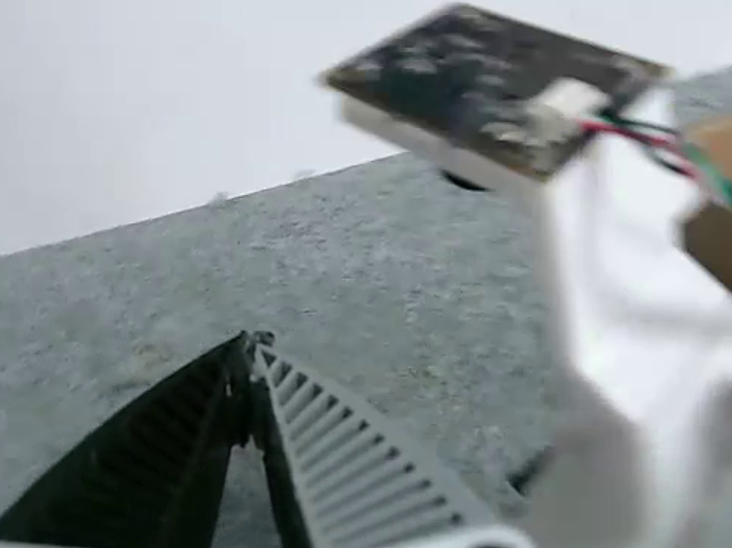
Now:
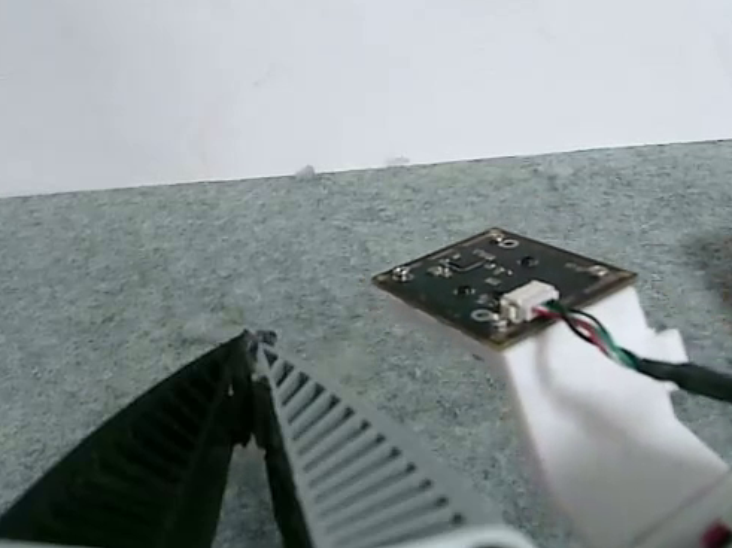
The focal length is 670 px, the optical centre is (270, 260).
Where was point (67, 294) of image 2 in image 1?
out of view
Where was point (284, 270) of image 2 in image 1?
[207, 299]
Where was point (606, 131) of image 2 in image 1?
hidden
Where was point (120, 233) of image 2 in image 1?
[42, 291]
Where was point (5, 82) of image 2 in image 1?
out of view
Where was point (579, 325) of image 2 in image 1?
moved
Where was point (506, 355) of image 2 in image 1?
moved
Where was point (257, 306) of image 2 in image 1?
[184, 339]
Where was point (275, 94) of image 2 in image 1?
[173, 130]
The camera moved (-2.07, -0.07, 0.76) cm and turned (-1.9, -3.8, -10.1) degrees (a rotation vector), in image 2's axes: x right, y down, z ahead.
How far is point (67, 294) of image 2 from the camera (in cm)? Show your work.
Match in image 1: out of view, so can't triangulate
Depth by eye ≈ 38.9 cm
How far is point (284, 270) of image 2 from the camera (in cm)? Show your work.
Match in image 1: (207, 299)
Lens distortion: small
Corrected for the turn = (207, 299) rotated by (1.9, 3.8, 10.1) degrees = (248, 269)
Disparity in x = 248 − 284 = -36 px
Pixels from centre = 248 − 270 = -22 px
Depth = (focal length × move right − pixels from centre × move ahead) ÷ disparity = (670 × (-2.07) − (-22) × 0.76) ÷ (-36) = (-1386.9 − (-16.72)) ÷ (-36) = -1370.18 ÷ (-36) = 38.1 cm
